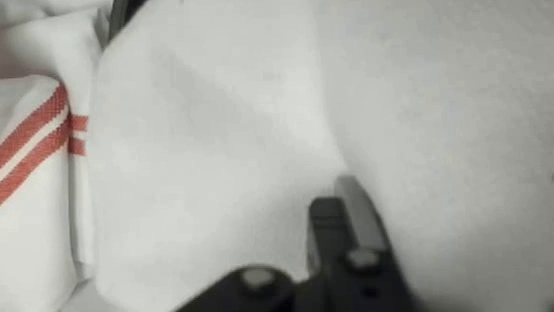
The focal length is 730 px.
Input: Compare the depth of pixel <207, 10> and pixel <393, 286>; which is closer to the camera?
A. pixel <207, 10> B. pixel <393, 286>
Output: B
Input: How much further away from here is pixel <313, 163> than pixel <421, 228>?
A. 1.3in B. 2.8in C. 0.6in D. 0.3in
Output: A
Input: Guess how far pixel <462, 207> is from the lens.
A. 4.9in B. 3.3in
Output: A
